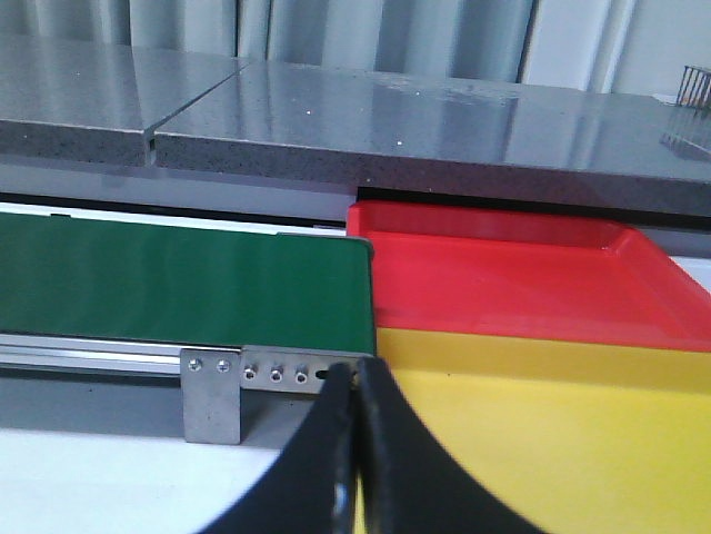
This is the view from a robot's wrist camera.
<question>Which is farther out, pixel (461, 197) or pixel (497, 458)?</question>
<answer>In this photo, of pixel (461, 197) and pixel (497, 458), the more distant one is pixel (461, 197).</answer>
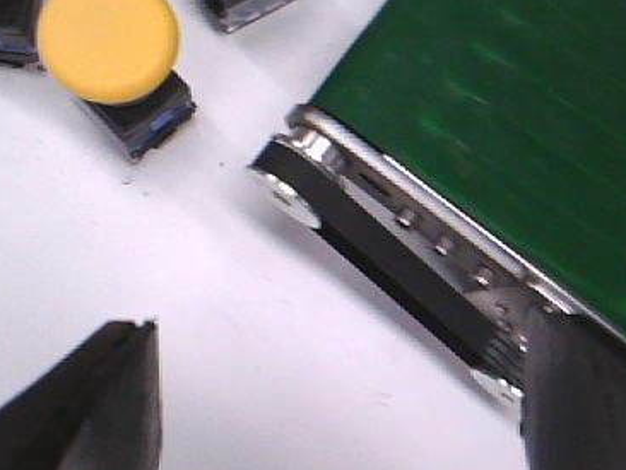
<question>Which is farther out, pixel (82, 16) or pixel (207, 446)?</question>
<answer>In this photo, of pixel (82, 16) and pixel (207, 446), the more distant one is pixel (207, 446).</answer>
